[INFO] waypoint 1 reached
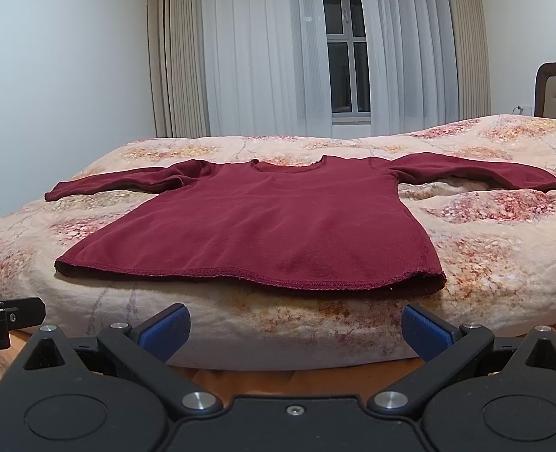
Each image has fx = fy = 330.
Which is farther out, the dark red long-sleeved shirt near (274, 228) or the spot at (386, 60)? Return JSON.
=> {"result": "spot at (386, 60)"}
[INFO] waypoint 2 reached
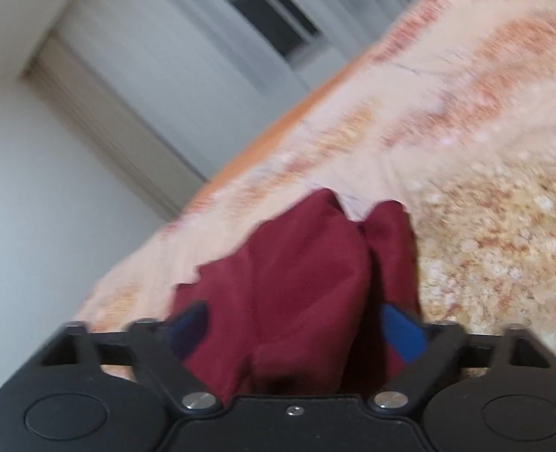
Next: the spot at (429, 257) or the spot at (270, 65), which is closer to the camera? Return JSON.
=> {"result": "spot at (429, 257)"}
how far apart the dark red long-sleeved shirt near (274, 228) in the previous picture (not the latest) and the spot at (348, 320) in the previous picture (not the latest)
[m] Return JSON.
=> {"result_m": 0.14}
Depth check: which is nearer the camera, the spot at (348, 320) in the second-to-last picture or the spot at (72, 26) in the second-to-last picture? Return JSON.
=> {"result": "spot at (348, 320) in the second-to-last picture"}
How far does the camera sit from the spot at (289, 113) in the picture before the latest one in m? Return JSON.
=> {"result_m": 2.85}
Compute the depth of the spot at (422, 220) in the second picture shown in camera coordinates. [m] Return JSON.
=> {"result_m": 0.20}
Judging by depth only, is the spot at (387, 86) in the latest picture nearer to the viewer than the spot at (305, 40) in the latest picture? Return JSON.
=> {"result": true}
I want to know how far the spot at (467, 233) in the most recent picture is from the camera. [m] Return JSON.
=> {"result_m": 0.16}
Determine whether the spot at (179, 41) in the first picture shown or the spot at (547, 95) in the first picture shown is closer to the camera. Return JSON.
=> {"result": "spot at (547, 95) in the first picture shown"}
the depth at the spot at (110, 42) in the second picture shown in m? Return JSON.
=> {"result_m": 2.10}
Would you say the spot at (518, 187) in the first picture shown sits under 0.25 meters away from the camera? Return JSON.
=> {"result": false}
